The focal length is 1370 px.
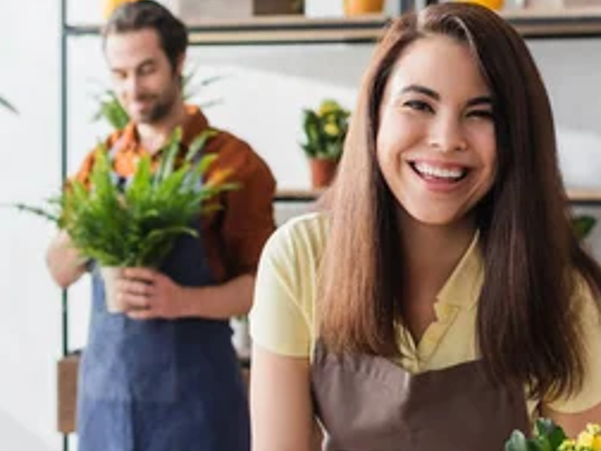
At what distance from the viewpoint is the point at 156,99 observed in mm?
2851

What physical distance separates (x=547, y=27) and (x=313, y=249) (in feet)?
6.17

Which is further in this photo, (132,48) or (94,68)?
(94,68)

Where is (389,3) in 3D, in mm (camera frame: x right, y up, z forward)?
(236, 590, 3692)

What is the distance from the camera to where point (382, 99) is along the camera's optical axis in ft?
5.48

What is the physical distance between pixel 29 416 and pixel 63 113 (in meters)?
1.02

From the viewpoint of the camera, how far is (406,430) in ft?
5.44

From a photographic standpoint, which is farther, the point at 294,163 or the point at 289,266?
the point at 294,163

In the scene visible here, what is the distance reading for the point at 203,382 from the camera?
112 inches

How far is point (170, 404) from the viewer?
282cm

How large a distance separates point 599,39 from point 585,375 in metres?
2.10

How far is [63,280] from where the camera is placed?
9.65 ft

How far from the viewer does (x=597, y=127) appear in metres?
3.65

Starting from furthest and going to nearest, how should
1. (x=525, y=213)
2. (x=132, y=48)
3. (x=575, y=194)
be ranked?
1. (x=575, y=194)
2. (x=132, y=48)
3. (x=525, y=213)

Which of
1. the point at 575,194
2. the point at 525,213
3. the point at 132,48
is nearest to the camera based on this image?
the point at 525,213

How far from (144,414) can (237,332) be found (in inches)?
32.9

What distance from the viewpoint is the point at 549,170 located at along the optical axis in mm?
1632

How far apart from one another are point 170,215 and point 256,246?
0.97ft

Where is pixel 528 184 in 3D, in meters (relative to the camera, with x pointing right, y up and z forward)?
(0.26, 0.05, 1.62)

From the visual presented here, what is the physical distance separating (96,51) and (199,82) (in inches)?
12.7

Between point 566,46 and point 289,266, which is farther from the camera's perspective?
point 566,46

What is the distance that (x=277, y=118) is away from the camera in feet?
12.5

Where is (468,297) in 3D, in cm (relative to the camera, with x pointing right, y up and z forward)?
(21, -9, 171)
